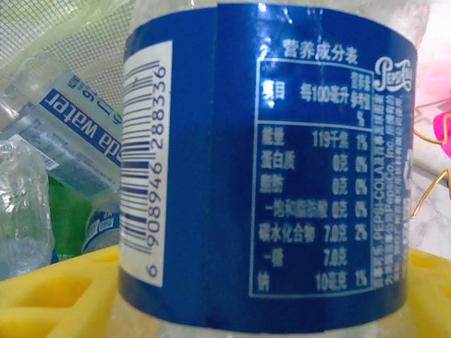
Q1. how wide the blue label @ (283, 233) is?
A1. The width across the blue label @ (283, 233) works out to 53 mm.

